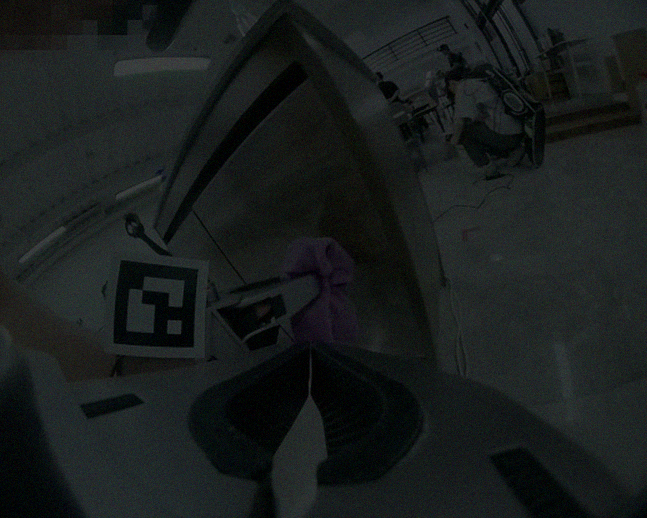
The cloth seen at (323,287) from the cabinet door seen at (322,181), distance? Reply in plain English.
approx 0.119 metres
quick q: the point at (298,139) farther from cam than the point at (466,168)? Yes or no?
No
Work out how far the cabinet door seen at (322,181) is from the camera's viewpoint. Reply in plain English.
Depth: 0.200 metres.
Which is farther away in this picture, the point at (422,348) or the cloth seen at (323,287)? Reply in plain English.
It's the point at (422,348).
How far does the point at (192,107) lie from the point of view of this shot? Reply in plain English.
It's roughly 2.103 metres from the lens.
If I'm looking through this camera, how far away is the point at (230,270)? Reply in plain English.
About 0.436 metres.
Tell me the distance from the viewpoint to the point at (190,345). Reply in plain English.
0.095 metres, roughly.
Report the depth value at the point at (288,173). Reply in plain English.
I'd estimate 0.212 metres.
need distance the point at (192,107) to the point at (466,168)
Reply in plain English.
~3.877 metres
